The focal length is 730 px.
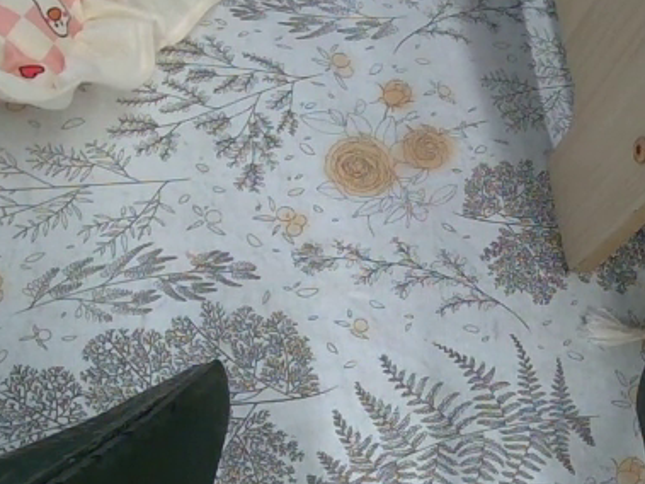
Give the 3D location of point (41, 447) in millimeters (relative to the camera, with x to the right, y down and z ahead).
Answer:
(-36, 27, 101)

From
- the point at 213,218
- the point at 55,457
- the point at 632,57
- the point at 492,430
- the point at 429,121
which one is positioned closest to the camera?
the point at 55,457

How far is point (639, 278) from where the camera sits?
40.3cm

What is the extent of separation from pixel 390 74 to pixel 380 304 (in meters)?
0.147

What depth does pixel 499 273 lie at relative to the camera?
396 millimetres

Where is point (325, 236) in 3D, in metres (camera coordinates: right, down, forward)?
(0.003, -0.003, 0.396)

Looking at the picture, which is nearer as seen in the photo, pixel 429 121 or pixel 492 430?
pixel 492 430

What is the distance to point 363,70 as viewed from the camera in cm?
44.3

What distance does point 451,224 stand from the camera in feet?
1.331

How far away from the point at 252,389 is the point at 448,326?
10.5cm

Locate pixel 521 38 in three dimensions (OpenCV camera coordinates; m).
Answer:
(0.129, -0.132, 0.467)

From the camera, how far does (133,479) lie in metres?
0.108

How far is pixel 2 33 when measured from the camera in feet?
1.128

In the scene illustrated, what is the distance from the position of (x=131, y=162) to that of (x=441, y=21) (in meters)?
0.208

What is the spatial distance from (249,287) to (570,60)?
0.213 metres

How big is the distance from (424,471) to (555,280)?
0.131 metres

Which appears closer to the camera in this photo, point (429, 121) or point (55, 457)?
point (55, 457)

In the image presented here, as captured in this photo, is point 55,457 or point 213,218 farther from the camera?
point 213,218

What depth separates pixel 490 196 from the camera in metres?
0.416

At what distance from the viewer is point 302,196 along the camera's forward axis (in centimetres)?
40.4

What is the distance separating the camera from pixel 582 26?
379mm

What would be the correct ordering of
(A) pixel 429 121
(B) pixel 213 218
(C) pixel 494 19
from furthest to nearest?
1. (C) pixel 494 19
2. (A) pixel 429 121
3. (B) pixel 213 218

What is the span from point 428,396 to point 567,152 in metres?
0.156
